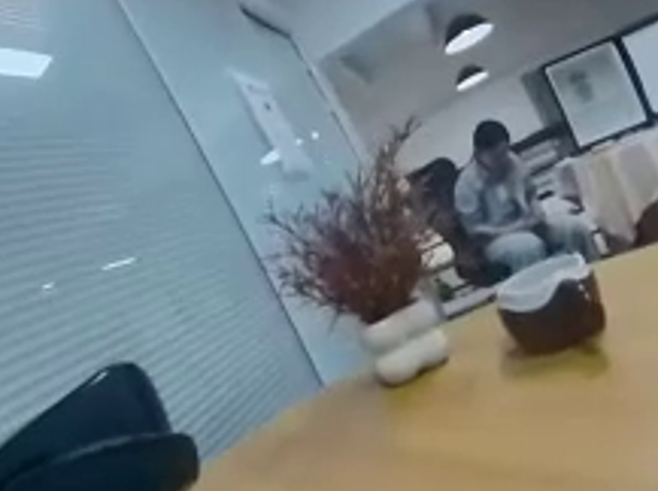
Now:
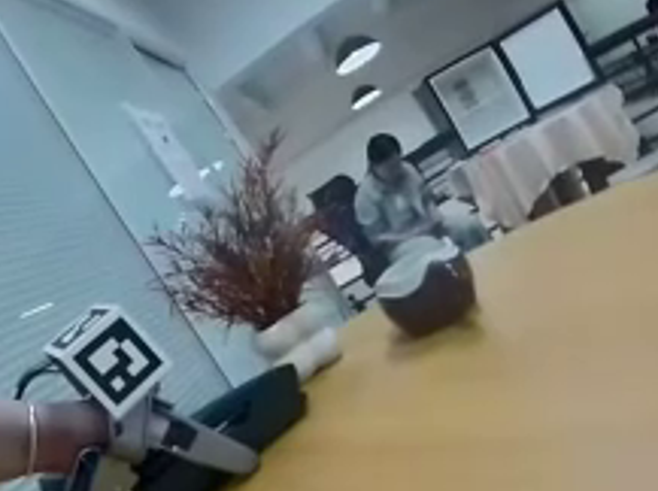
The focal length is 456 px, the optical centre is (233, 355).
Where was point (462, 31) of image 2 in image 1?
[578, 19]
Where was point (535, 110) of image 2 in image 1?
[652, 114]
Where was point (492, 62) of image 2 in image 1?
[613, 57]
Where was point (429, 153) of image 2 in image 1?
[534, 143]
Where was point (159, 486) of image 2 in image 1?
moved
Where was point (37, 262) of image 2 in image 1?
[136, 224]
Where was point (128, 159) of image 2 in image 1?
[230, 125]
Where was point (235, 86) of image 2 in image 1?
[339, 57]
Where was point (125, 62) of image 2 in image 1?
[232, 25]
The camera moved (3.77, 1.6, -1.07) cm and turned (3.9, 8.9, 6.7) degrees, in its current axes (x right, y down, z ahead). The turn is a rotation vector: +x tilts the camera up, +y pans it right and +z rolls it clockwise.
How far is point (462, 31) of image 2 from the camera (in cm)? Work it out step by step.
Same point in image 1: (578, 19)
Lens distortion: too large to triangulate
Estimated depth: about 335.2 cm
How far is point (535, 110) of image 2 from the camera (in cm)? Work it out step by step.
Same point in image 1: (652, 114)
Lens distortion: too large to triangulate
Estimated depth: about 185.0 cm
